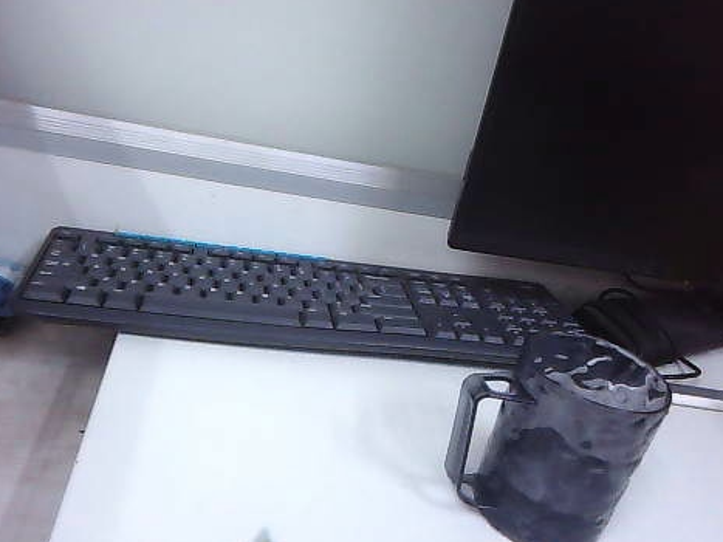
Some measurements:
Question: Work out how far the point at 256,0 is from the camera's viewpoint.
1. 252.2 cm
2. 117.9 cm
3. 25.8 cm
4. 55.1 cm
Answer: 4. 55.1 cm

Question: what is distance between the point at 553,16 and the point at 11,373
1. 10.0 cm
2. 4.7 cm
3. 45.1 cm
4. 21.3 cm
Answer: 3. 45.1 cm

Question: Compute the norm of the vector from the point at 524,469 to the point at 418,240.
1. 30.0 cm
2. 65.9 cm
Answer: 1. 30.0 cm

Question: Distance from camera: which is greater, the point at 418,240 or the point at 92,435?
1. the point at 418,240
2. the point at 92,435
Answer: 1. the point at 418,240

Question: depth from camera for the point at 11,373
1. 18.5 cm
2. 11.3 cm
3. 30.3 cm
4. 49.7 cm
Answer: 4. 49.7 cm

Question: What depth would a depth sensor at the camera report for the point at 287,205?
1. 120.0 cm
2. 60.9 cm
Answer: 2. 60.9 cm

